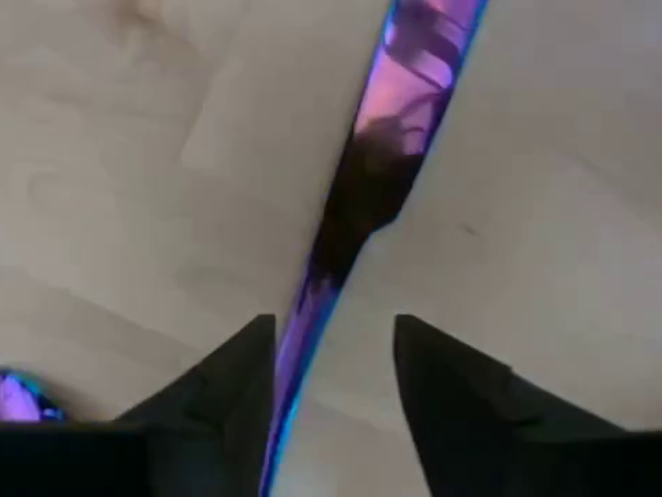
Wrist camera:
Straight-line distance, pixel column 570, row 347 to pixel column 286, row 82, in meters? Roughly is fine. 0.10 meters or so.
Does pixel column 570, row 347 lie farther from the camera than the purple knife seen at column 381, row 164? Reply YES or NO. YES
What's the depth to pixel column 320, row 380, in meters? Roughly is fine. About 0.13 meters.
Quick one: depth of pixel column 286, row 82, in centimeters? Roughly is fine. Roughly 10 centimeters.
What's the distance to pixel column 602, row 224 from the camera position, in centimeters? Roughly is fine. The camera is 12 centimeters from pixel column 602, row 224.
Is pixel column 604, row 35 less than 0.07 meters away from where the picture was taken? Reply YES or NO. NO
